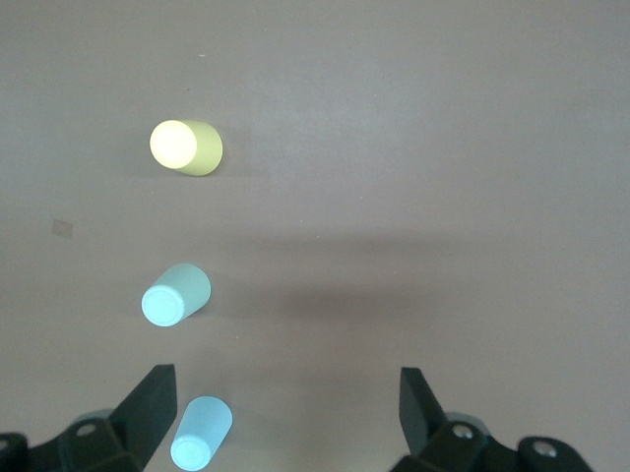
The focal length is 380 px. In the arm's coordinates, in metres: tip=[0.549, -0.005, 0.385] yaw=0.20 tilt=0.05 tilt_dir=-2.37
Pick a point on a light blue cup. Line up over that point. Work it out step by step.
Light blue cup: at (180, 292)
Spot straight below the gripper: (318, 241)
Error right in the picture: about -0.174 m
Error up in the picture: about -0.055 m
Picture right, in the arm's axes = (cos(yaw), sin(yaw)) = (cos(0.20), sin(0.20)) = (0.980, 0.199)
Picture up, in the arm's axes = (-sin(yaw), cos(yaw)) = (-0.199, 0.980)
Move = error right * picture right + error up * picture up = -0.174 * (0.980, 0.199) + (-0.055) * (-0.199, 0.980) = (-0.160, -0.089) m
New position = tip + move = (0.549, -0.005) + (-0.160, -0.089) = (0.389, -0.094) m
Length of the move = sqrt((-0.160)^2 + (-0.089)^2) = 0.183 m
Already lined up (within 0.02 m)? 0.183 >= 0.02, so no
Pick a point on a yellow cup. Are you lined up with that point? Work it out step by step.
Yellow cup: at (187, 147)
Spot straight below the gripper: (318, 241)
Error right in the picture: about -0.150 m
Error up in the picture: about 0.125 m
Picture right, in the arm's axes = (cos(yaw), sin(yaw)) = (cos(0.20), sin(0.20)) = (0.980, 0.199)
Picture up, in the arm's axes = (-sin(yaw), cos(yaw)) = (-0.199, 0.980)
Move = error right * picture right + error up * picture up = -0.150 * (0.980, 0.199) + 0.125 * (-0.199, 0.980) = (-0.172, 0.093) m
New position = tip + move = (0.549, -0.005) + (-0.172, 0.093) = (0.377, 0.088) m
Length of the move = sqrt((-0.172)^2 + 0.093^2) = 0.196 m
Lined up (within 0.02 m)? 0.196 >= 0.02, so no
